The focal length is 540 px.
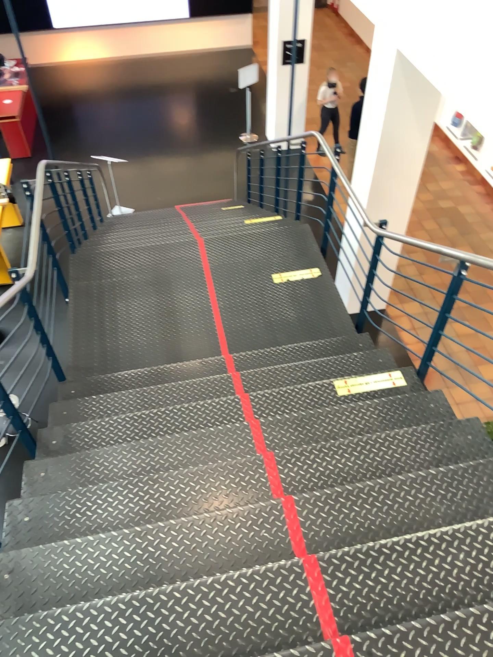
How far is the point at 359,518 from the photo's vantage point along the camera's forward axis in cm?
205

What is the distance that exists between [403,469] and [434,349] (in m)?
0.92

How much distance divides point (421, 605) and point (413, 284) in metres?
1.95

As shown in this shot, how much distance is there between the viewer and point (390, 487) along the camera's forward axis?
2199 mm

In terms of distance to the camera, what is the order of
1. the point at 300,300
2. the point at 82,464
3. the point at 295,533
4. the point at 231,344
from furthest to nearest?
the point at 300,300 > the point at 231,344 > the point at 82,464 > the point at 295,533

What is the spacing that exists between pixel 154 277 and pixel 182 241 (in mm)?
590

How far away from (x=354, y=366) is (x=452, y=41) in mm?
2466

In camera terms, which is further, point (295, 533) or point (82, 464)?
point (82, 464)

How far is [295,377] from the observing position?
11.1ft

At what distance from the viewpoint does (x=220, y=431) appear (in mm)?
2783

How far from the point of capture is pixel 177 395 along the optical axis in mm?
3279

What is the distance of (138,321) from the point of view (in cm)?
420

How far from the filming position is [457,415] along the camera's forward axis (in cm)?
272

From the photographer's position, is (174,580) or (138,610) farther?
(174,580)

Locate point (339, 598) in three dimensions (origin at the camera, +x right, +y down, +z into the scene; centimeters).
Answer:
(29, 86, 170)

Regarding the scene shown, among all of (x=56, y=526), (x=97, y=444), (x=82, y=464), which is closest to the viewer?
(x=56, y=526)

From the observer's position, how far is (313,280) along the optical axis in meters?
4.49

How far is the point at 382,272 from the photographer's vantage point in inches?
156

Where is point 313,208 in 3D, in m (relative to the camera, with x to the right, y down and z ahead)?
(0.62, -1.04, 4.97)

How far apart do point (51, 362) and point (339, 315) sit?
211 cm

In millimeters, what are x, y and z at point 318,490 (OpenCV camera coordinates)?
(300, 695, 2242)

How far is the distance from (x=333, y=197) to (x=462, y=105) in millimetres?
1126

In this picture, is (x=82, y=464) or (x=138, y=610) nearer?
(x=138, y=610)
